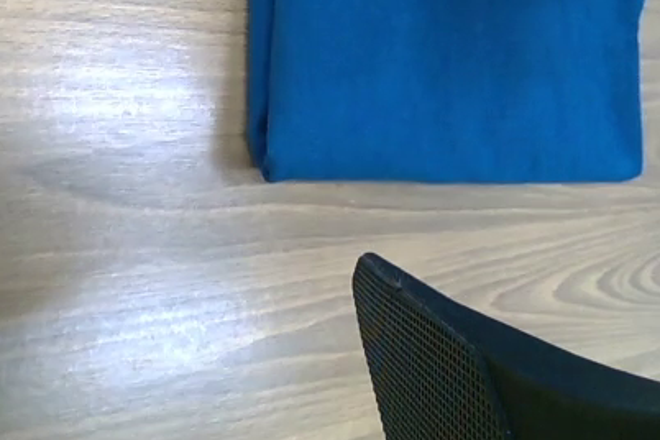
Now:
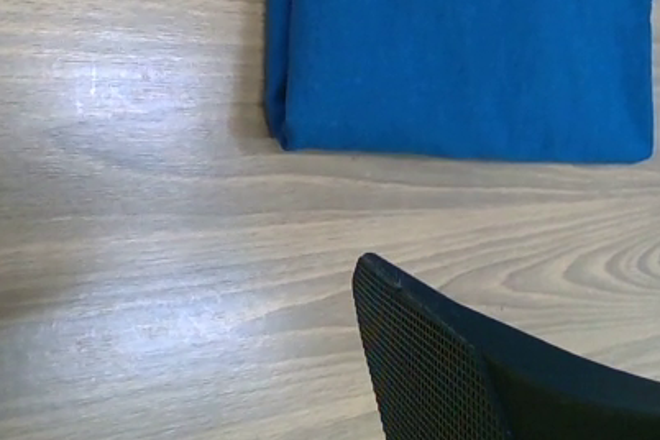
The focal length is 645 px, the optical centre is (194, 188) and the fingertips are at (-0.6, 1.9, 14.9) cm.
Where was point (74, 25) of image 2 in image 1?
[54, 63]
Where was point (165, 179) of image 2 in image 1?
[147, 213]
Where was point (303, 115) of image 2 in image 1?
[285, 145]
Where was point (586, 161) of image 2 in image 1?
[575, 181]
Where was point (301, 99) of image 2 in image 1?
[282, 129]
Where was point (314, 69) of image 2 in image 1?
[295, 100]
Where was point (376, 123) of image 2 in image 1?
[359, 152]
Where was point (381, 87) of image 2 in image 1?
[364, 116]
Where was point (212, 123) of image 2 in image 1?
[195, 156]
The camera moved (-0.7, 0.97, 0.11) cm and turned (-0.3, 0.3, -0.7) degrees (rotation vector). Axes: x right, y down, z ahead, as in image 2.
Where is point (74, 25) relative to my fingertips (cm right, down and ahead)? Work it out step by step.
Match in image 1: (54, 63)
Lens distortion: small
With the camera's turn undone = (54, 63) rotated by (0.3, -0.3, 0.7) degrees = (52, 58)
Disparity in y = 58 - 25 = 33 px
Pixels from centre = 58 - 188 = -130 px
Depth = (focal length * move down - pixels from centre * move ahead) / disparity = (645 * 0.97 - (-130) * 0.11) / 33 = (625.65 - (-14.3)) / 33 = 639.95 / 33 = 19.4 cm
Right of the camera = (x - centre x) * depth / focal length = (74 - 194) * 19.4 / 645 = -3.6 cm
Down from the camera = (y - centre y) * depth / focal length = (25 - 188) * 19.4 / 645 = -4.9 cm
Offset = (right, down, depth) - fingertips = (-3.6, -4.9, 19.4) - (-0.6, 1.9, 14.9) = (-3.0, -6.8, 4.5) cm
Would the fingertips close on that exact spot? no
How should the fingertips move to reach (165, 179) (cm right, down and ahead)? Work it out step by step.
Match in image 1: (147, 213)
Lens distortion: small
With the camera's turn undone = (147, 213) rotated by (0.3, -0.3, 0.7) degrees = (143, 209)
Disparity in y = 209 - 179 = 30 px
Pixels from centre = 209 - 188 = 21 px
Depth = (focal length * move down - pixels from centre * move ahead) / disparity = (645 * 0.97 - 21 * 0.11) / 30 = (625.65 - 2.31) / 30 = 623.34 / 30 = 20.8 cm
Right of the camera = (x - centre x) * depth / focal length = (165 - 194) * 20.8 / 645 = -0.9 cm
Down from the camera = (y - centre y) * depth / focal length = (179 - 188) * 20.8 / 645 = -0.3 cm
Offset = (right, down, depth) - fingertips = (-0.9, -0.3, 20.8) - (-0.6, 1.9, 14.9) = (-0.3, -2.2, 5.9) cm
Would the fingertips close on that exact spot? no
